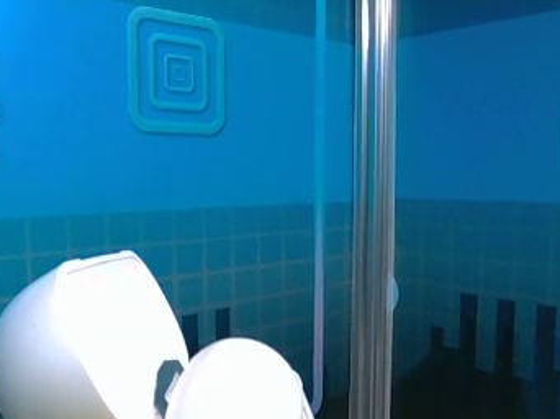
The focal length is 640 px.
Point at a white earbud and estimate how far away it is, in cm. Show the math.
Position in the image: (233, 416)
Endpoints: (168, 407), (304, 415)
Size in the image = sqrt((304 - 168)**2 + (415 - 407)**2) = 136 px
Physical size ~ 1.5 cm
Depth = focal length * physical size / size in the image = 640 * 1.5 / 136 = 7.1 cm
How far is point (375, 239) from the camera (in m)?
0.784
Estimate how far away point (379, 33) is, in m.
0.758
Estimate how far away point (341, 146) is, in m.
0.775
